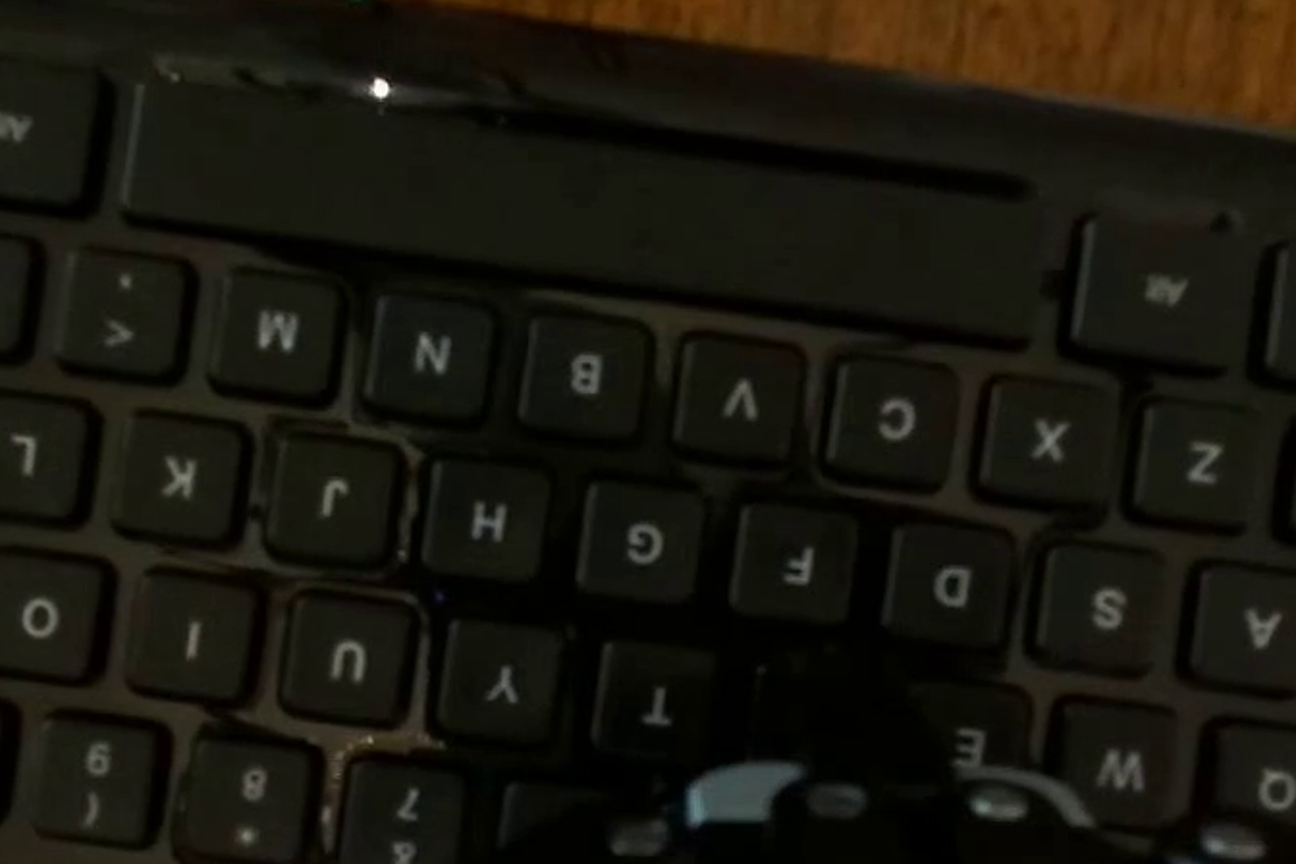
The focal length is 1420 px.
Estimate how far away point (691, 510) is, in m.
0.171
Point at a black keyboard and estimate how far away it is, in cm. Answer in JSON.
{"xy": [143, 427], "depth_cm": 17.1}
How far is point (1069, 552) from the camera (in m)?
0.172
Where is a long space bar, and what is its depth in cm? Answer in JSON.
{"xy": [255, 162], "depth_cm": 17.1}
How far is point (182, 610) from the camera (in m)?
0.172
